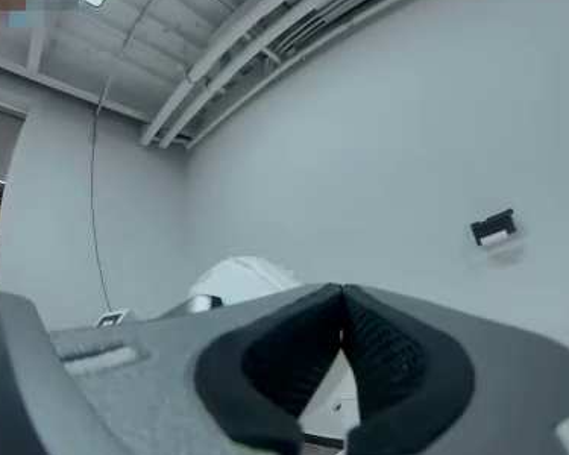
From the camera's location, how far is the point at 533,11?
40.6cm

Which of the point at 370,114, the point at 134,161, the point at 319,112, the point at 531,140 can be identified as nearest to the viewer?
the point at 531,140

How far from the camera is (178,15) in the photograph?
1.323 m

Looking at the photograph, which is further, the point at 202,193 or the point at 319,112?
the point at 202,193

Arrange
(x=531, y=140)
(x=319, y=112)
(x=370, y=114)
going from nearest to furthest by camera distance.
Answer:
1. (x=531, y=140)
2. (x=370, y=114)
3. (x=319, y=112)

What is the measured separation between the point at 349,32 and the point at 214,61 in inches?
40.71

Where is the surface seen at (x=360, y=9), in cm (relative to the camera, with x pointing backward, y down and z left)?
(-110.6, -154.1, -46.1)

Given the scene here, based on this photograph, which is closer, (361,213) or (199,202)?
(361,213)

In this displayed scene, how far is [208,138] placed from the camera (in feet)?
7.582

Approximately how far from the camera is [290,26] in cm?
120.0

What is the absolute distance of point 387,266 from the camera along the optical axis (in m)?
1.085

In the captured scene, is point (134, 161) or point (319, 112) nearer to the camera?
point (319, 112)

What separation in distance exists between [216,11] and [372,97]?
56.89 inches

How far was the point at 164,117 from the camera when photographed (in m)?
1.919

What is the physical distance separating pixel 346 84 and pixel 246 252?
4.568ft

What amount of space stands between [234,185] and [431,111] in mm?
1570

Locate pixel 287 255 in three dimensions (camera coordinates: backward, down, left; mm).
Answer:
(-1515, 180, -17)

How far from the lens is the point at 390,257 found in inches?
42.30

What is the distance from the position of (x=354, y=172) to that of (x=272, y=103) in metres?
0.983

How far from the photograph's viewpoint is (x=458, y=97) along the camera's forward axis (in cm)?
80.1

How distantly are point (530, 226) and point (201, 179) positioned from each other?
2.571m

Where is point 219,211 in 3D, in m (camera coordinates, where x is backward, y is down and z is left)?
(-2.054, -0.128, 0.571)

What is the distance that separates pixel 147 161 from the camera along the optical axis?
227.9 cm
